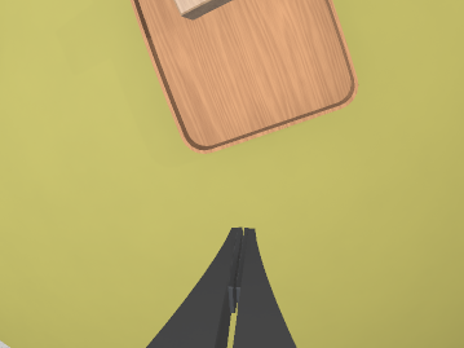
(1) displacement to the point at (x=89, y=16), fingertip origin, gripper axes
I need it in cm. Use a full sentence.
Solution: Measured from the fingertips in the gripper frame, the point at (x=89, y=16) lies 13.9 centimeters left, 9.9 centimeters up and 13.8 centimeters forward.
(2) you're the gripper. is the tray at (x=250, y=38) less than 8 centimeters from your fingertips? Yes or no?
Solution: no
(3) Please report the left/right offset of the point at (x=310, y=170) from the gripper. I need it in cm. Use a full sentence.
Solution: The horizontal offset in the image from the tool tip to the point at (x=310, y=170) is 4.3 centimeters right.
